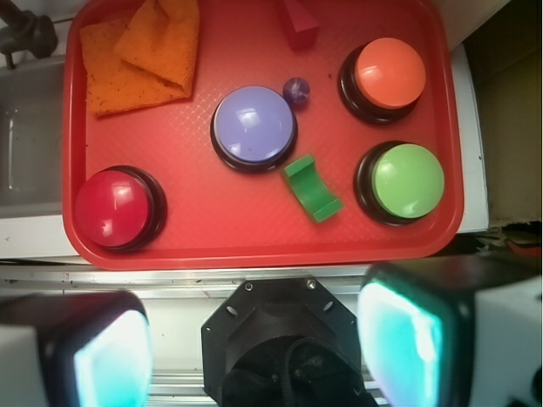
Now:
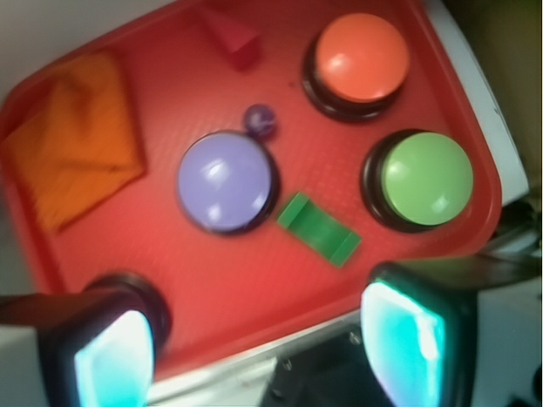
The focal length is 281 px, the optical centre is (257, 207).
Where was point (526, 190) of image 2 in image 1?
[484, 229]
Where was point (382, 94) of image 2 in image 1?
[396, 105]
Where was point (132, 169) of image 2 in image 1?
[182, 90]
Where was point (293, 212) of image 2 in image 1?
[298, 167]
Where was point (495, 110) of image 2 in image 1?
[479, 157]
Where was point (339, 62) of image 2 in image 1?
[372, 72]
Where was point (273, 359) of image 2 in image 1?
[237, 284]
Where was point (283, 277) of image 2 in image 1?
[269, 221]
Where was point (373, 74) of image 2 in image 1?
[395, 87]
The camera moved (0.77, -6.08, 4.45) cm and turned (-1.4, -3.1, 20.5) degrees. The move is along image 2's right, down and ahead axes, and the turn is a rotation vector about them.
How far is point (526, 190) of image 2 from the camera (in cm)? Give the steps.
Same point in image 1: (484, 229)
Lens distortion: too large to triangulate
Depth ~ 23.5 cm
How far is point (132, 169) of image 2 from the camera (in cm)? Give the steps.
Same point in image 1: (182, 90)
Lens distortion: small
Corrected for the turn = (182, 90) rotated by (1.4, 3.1, -20.5) degrees = (160, 115)
Shift in y = 115 - 169 = -54 px
Pixels from centre = 115 - 207 = -92 px
Depth = (focal length * move down - pixels from centre * move ahead) / shift = (281 * (-6.08) - (-92) * 4.45) / (-54) = (-1708.48 - (-409.4)) / (-54) = -1299.08 / (-54) = 24.1 cm
